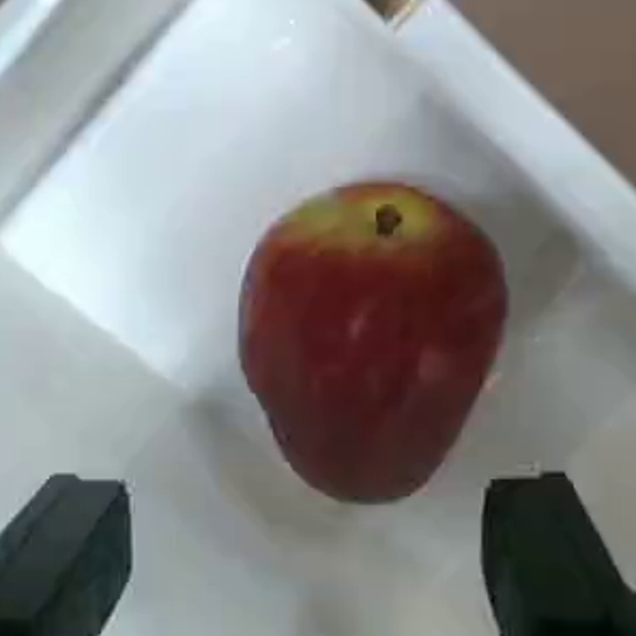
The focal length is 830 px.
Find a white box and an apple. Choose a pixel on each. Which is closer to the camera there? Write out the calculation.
White box: at (22, 286), depth: about 25.4 cm
Apple: at (374, 286), depth: about 19.9 cm
Depths: 19.9 < 25.4
Closer to the camera: apple
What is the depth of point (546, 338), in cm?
27.3
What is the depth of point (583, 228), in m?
0.154
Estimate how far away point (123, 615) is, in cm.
18.2
